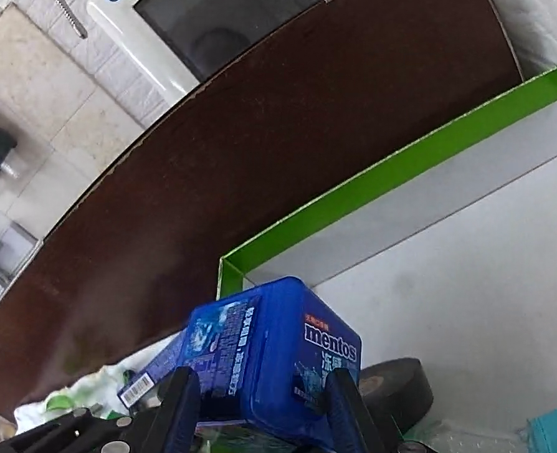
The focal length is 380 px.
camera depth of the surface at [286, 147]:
23.8 cm
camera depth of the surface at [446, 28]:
18.9 cm
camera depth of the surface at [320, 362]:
12.0 cm
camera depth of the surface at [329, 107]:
22.2 cm
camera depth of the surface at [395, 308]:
23.9 cm
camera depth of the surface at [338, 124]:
22.9 cm
